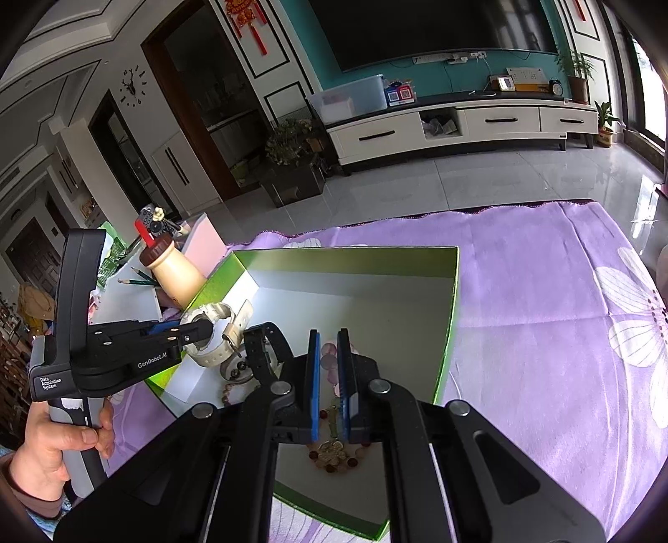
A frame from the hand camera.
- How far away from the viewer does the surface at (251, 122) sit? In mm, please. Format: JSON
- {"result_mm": 3081}
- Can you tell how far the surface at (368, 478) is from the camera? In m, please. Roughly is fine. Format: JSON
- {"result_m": 0.14}
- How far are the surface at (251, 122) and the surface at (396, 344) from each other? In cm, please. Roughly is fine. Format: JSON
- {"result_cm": 378}
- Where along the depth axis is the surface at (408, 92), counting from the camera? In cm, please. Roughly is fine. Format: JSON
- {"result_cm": 129}
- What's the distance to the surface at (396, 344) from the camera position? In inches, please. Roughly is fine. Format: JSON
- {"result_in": 9}
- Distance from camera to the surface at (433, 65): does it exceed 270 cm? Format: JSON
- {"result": false}
